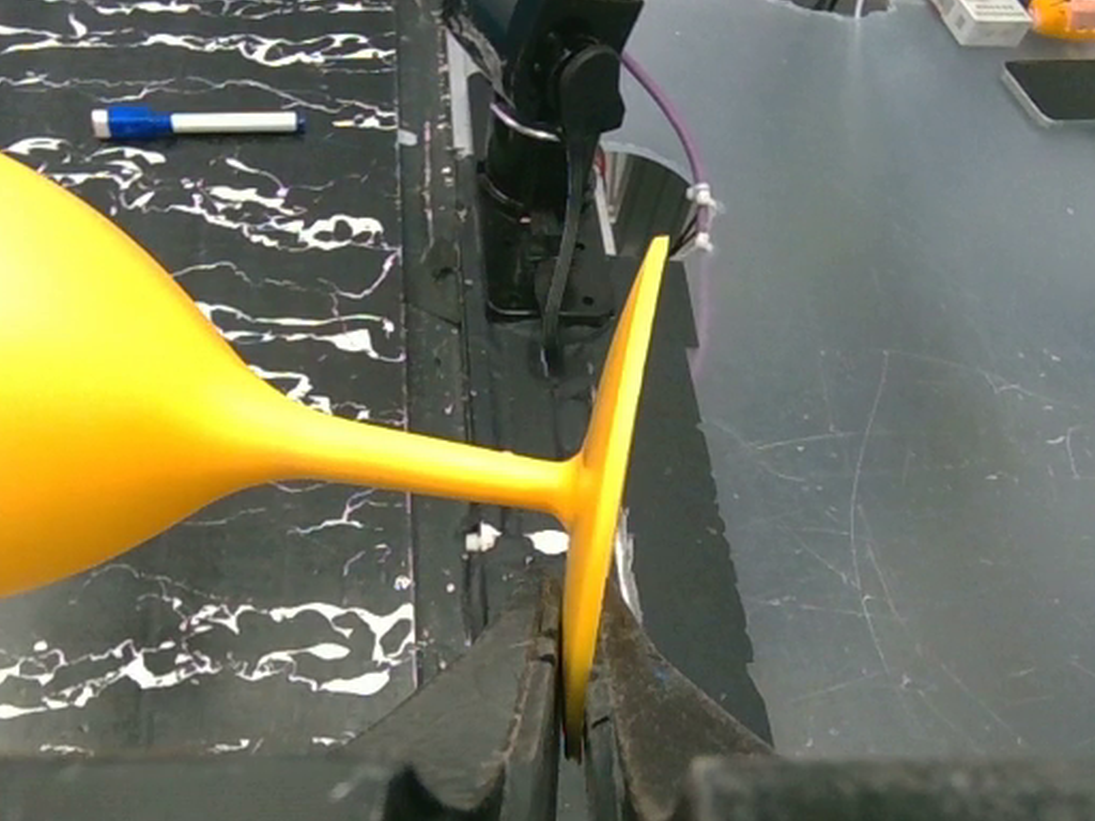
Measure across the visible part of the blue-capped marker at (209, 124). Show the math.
Actual size ≈ 11.2 cm
Opposite edges: (93, 124), (304, 124)
Size in the image = 304 - 93 = 211 px
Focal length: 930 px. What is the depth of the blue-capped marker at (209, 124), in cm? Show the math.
Distance = focal length * actual size / size in the image = 930 * 11.2 / 211 = 49.4 cm
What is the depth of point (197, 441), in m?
0.131
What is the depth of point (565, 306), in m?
0.494
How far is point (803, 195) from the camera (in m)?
0.595
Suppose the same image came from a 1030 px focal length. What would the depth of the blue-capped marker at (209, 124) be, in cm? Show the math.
Distance = focal length * actual size / size in the image = 1030 * 11.2 / 211 = 54.7 cm
